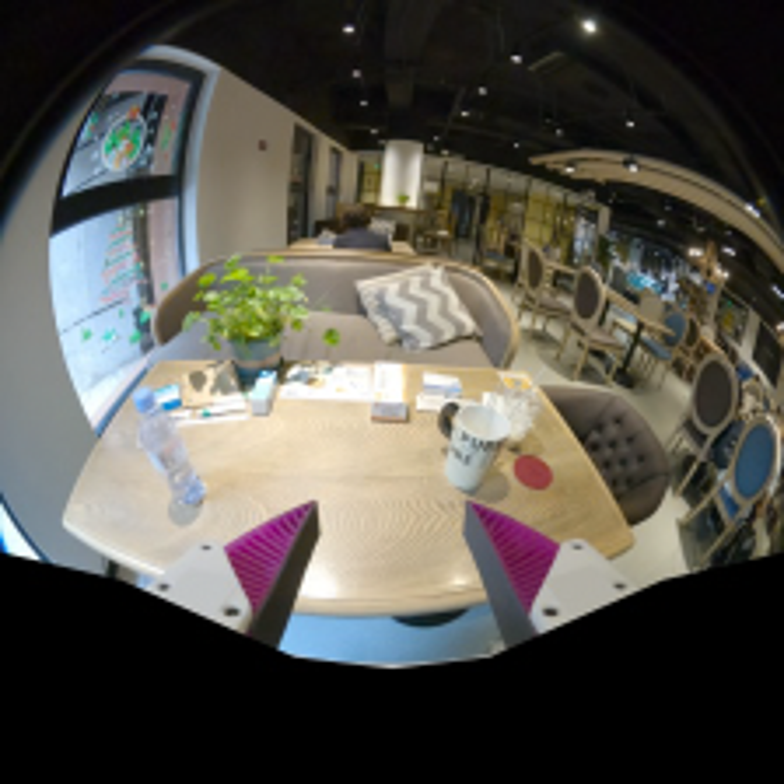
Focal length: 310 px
> Which is closer to the camera if you compare the white cup and the grey armchair?
a. the white cup
b. the grey armchair
a.
> In this picture, how far from the camera is the round wooden table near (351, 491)?
a. 48.8 cm
b. 31.5 cm
a.
> is the zigzag-patterned cushion thinner than 100 cm across
a. No
b. Yes
b.
> For the zigzag-patterned cushion and the grey sofa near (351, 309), which is farther from the camera?
a. the grey sofa
b. the zigzag-patterned cushion
a.
> Let me check the distance from the potted green plant near (253, 309) to the round wooden table.
a. 42.8 cm
b. 67.6 cm
a.
